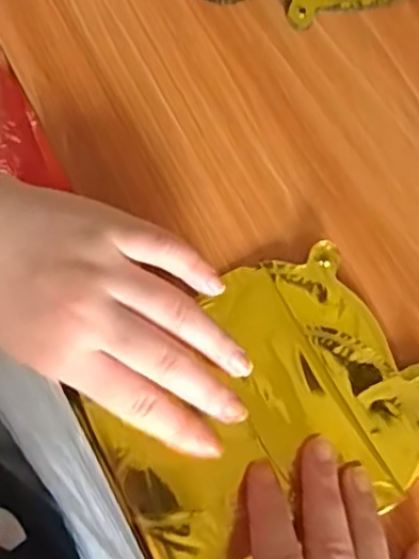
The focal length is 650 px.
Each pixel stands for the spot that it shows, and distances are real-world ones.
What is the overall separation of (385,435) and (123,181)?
0.182 meters

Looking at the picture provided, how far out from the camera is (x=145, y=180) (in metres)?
0.343

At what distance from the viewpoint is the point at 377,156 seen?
359mm

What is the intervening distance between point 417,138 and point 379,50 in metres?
0.058

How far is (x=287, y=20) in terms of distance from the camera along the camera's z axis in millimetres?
368

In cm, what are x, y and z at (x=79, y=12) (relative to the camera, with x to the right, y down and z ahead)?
(-7.5, -15.5, 35.7)

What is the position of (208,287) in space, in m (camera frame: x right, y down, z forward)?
(-0.001, 0.002, 0.302)

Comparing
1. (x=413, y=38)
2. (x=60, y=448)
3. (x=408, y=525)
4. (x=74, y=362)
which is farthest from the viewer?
(x=60, y=448)

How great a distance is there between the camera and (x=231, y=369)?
1.030 feet

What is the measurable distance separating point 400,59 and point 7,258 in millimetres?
248

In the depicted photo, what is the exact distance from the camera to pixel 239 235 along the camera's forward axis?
342 millimetres

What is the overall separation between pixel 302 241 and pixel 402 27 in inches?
5.83

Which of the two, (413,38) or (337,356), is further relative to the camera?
(413,38)

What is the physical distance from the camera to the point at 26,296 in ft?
0.959

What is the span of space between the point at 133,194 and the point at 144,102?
0.174 ft

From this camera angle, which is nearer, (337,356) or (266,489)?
(266,489)

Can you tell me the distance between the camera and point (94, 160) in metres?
0.345

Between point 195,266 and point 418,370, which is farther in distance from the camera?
point 418,370

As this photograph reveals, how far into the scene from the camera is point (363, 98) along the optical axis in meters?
0.365

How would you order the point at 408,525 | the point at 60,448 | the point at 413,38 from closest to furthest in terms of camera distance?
1. the point at 408,525
2. the point at 413,38
3. the point at 60,448

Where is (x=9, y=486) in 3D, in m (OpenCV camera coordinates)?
(-0.138, 0.140, 0.461)

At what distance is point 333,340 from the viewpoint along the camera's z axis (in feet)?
1.083

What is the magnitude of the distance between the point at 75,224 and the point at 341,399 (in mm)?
154
